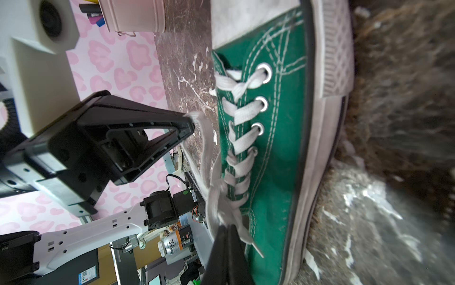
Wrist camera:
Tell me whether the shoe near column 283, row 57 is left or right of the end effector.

Right

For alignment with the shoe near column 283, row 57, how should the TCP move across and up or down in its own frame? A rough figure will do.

Right by 1 in, up by 3 in

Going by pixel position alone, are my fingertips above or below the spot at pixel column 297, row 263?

Above

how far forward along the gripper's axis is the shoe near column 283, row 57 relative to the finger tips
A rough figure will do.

1 in

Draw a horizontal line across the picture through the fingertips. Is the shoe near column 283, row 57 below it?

No

